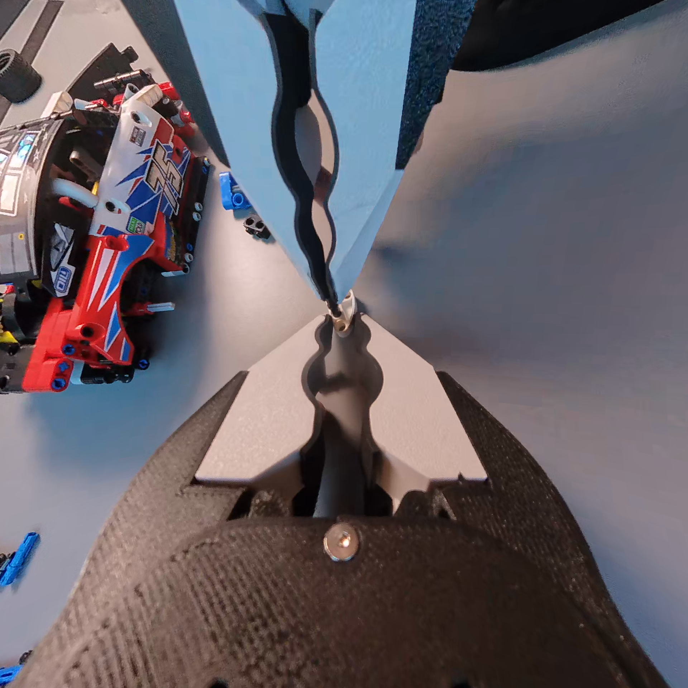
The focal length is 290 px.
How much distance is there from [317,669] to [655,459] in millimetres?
147

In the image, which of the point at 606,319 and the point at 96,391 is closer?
the point at 606,319

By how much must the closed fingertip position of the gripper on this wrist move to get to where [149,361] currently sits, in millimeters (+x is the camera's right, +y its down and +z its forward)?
(-119, 25, 24)

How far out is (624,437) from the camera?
0.386 feet

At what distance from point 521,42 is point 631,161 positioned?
0.329 feet

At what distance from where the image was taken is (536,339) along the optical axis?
0.444ft

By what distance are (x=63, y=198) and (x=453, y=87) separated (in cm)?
23.9

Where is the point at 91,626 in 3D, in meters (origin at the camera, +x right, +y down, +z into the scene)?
(-0.037, 0.042, 0.043)

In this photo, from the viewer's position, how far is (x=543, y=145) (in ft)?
0.532

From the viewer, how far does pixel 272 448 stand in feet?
0.230

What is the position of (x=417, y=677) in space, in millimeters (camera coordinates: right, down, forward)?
(9, 43, 37)

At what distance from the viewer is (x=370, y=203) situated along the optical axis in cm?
9.9

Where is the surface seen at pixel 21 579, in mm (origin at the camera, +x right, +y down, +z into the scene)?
(-172, 126, 154)

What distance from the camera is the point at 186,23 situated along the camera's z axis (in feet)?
0.254

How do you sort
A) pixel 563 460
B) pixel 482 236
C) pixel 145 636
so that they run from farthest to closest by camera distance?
pixel 482 236 → pixel 563 460 → pixel 145 636

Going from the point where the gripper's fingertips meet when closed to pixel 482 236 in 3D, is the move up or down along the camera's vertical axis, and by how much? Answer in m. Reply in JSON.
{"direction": "up", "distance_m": 0.043}

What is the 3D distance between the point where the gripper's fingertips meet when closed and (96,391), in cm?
16.2

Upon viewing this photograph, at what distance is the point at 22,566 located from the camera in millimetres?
156

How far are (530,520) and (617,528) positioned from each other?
93mm

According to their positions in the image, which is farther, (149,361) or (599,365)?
(149,361)

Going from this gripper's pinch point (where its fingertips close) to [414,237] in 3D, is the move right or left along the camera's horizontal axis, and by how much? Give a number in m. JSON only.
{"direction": "right", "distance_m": 0.040}

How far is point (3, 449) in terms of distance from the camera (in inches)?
7.12

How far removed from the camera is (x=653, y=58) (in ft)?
0.532

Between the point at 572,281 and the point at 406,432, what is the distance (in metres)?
0.126

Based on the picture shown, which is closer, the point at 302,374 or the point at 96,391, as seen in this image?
the point at 302,374

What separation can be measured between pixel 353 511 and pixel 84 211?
8.09 inches

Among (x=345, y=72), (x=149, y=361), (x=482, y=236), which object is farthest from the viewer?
(x=149, y=361)
